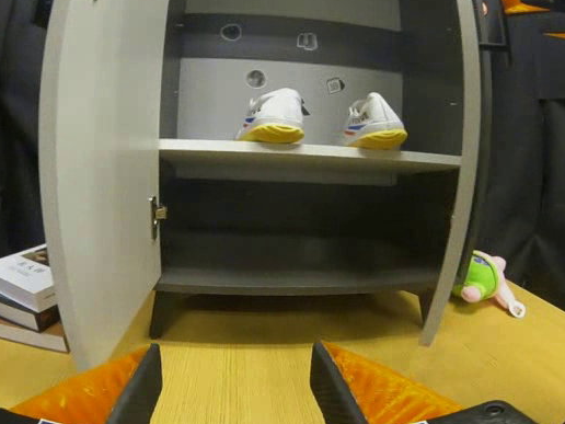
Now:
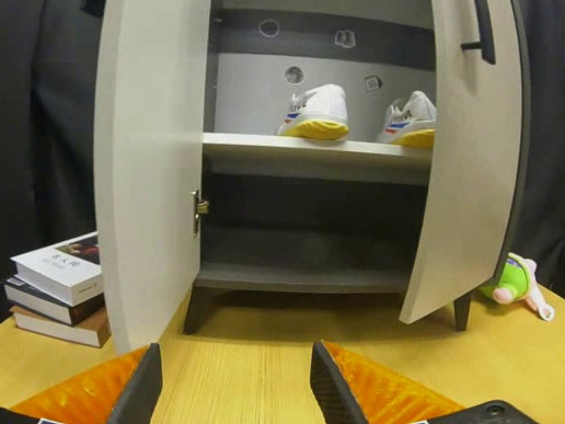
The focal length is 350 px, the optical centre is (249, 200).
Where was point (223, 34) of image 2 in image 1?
[185, 39]
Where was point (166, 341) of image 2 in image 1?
[132, 346]
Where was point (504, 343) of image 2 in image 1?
[473, 341]
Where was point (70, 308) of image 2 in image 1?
[36, 314]
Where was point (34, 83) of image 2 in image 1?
[0, 91]
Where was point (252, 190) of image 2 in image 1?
[214, 194]
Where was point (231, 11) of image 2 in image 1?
[194, 15]
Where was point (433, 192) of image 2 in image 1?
moved
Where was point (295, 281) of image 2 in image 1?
[254, 284]
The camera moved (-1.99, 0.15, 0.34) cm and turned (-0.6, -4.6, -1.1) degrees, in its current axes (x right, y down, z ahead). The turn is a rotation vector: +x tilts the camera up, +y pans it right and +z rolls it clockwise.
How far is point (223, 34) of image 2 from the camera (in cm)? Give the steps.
Same point in image 1: (185, 39)
Lens distortion: too large to triangulate
Depth ≈ 66.4 cm
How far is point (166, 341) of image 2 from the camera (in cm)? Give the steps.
Same point in image 1: (132, 346)
Lens distortion: too large to triangulate
Depth ≈ 50.2 cm
